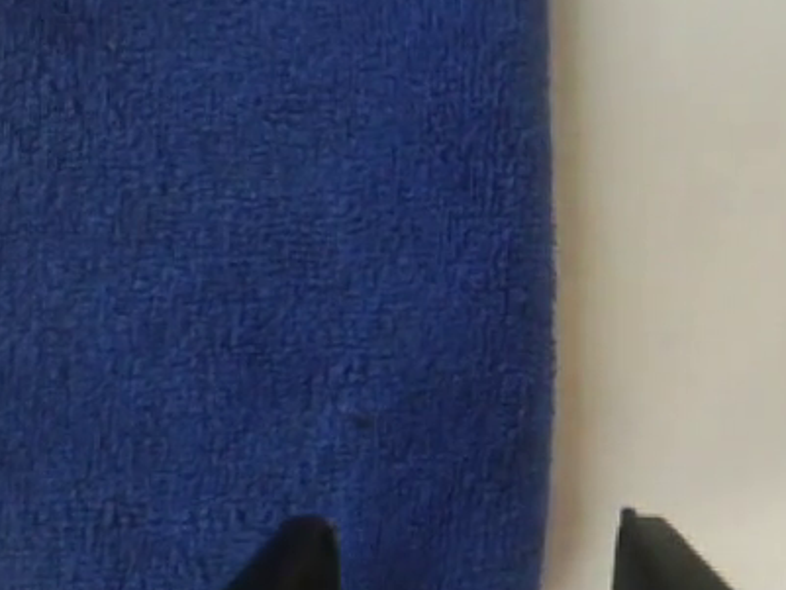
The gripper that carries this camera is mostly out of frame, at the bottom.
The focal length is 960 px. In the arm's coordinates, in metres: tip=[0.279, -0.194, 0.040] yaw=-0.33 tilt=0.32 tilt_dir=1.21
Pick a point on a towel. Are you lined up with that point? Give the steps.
Towel: at (198, 236)
Going straight down, the gripper lands at: (474, 563)
Gap right in the image ≈ -0.037 m
Gap up in the image ≈ 0.044 m
Image right, in the arm's axes = (cos(yaw), sin(yaw)) = (cos(-0.33), sin(-0.33)) = (0.946, -0.324)
Image up, in the arm's axes = (-sin(yaw), cos(yaw)) = (0.324, 0.946)
Move = gap right × image right + gap up × image up = -0.037 × (0.946, -0.324) + 0.044 × (0.324, 0.946) = (-0.021, 0.054) m
New position = tip + move = (0.279, -0.194) + (-0.021, 0.054) = (0.258, -0.140) m
Distance to move = √((-0.021)² + 0.054²) = 0.058 m
Lined up (within 0.02 m)? 0.058 ≥ 0.02, so no
